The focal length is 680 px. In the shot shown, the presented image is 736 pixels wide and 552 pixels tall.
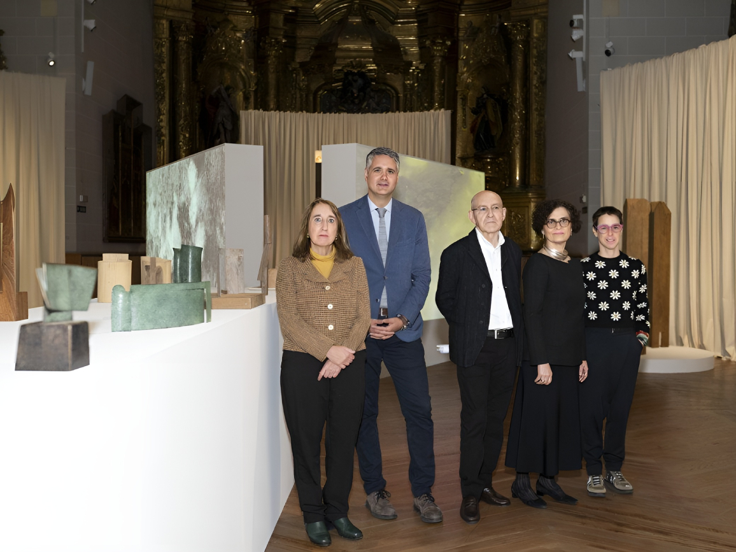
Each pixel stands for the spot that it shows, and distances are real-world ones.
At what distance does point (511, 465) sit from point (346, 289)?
1281 millimetres

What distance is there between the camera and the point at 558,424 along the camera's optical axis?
323cm

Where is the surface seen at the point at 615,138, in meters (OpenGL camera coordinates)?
(3.28, 1.82, -8.96)

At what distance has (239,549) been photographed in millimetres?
2388

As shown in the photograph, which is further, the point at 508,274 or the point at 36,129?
the point at 36,129

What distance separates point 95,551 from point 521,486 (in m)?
2.48

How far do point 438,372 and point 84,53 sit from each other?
21.6ft

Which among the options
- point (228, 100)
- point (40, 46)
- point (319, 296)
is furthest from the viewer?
point (228, 100)

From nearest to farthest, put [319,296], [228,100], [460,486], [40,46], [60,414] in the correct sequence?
1. [60,414]
2. [319,296]
3. [460,486]
4. [40,46]
5. [228,100]

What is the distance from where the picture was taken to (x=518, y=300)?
3.08 metres

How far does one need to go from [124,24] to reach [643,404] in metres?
9.57

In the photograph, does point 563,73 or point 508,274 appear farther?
point 563,73

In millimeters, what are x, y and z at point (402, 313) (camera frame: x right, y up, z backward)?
(160, -173, -3120)

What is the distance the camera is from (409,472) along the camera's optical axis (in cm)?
315

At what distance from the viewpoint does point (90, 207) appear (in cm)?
973

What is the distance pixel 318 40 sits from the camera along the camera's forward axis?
14363 millimetres

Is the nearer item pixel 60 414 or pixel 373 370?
pixel 60 414

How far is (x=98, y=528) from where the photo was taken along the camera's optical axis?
124 cm

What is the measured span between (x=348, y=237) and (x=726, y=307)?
234 inches

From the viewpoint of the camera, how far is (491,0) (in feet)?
42.9

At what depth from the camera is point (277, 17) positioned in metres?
13.7

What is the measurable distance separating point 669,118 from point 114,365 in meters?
8.27

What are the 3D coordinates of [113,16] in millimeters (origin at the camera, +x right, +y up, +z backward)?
(-3867, 3940, -10369)
